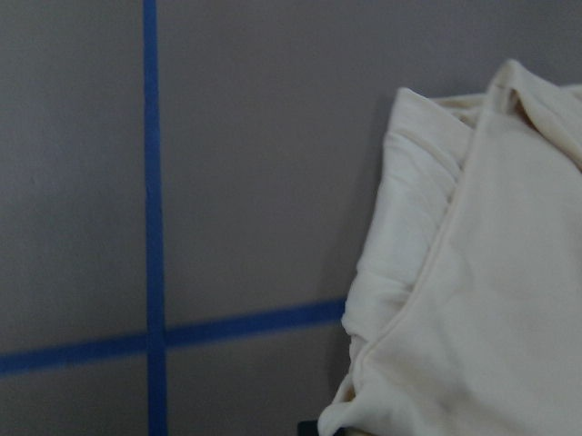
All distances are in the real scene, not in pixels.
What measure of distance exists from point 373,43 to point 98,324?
22.2cm

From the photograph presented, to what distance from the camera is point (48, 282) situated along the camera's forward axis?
23.0 cm

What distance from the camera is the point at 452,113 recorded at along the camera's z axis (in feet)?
0.76

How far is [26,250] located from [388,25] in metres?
0.25

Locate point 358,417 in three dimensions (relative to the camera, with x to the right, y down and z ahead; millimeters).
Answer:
(27, 80, 172)

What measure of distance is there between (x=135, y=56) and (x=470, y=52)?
20.7 centimetres

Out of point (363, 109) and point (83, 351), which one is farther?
point (363, 109)

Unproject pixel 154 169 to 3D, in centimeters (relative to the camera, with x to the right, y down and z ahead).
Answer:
(-8.0, -3.0, 24.5)

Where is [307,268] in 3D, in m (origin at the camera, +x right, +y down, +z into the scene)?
(0.008, 0.024, 0.215)

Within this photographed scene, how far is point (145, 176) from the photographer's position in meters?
0.24

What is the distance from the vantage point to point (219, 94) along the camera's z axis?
257 millimetres

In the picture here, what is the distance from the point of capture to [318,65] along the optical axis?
0.834ft

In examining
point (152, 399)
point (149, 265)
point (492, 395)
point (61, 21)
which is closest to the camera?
point (492, 395)

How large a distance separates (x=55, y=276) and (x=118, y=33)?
0.544 feet

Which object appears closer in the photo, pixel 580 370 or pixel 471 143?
pixel 580 370

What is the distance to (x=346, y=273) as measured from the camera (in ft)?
0.69

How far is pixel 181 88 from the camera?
262 millimetres

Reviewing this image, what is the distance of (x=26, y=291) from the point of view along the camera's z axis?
230mm

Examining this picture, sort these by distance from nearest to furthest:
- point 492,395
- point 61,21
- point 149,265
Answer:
point 492,395, point 149,265, point 61,21

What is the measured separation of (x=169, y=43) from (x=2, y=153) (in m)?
0.13

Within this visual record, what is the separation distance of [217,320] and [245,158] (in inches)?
3.55

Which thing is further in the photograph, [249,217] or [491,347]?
[249,217]

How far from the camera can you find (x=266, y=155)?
0.24m
